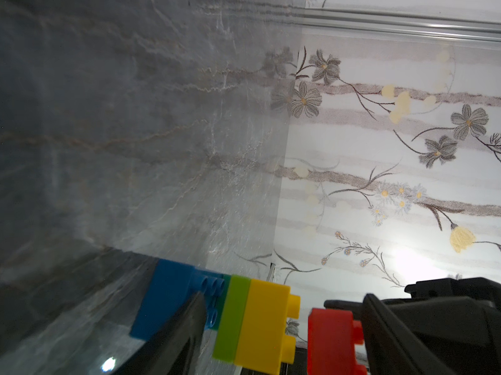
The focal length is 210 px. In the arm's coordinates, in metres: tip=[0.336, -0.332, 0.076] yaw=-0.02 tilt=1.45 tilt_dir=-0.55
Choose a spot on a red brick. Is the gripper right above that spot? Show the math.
Red brick: at (328, 344)
Where the gripper would land: (267, 301)
Error right in the image ≈ -0.012 m, after correcting for the viewing angle (in raw pixels, the point is right of the landing spot)
Error up in the image ≈ -0.012 m
Image right, in the arm's axes = (cos(yaw), sin(yaw)) = (cos(-0.02), sin(-0.02)) = (1.000, -0.020)
Image up, in the arm's axes = (-sin(yaw), cos(yaw)) = (0.020, 1.000)
Move = error right × image right + error up × image up = -0.012 × (1.000, -0.020) + (-0.012) × (0.020, 1.000) = (-0.012, -0.012) m
Goal = tip + move = (0.336, -0.332) + (-0.012, -0.012) = (0.324, -0.344) m
Length of the move = √((-0.012)² + (-0.012)²) = 0.017 m
Lined up (within 0.02 m)? 0.017 < 0.02, so yes
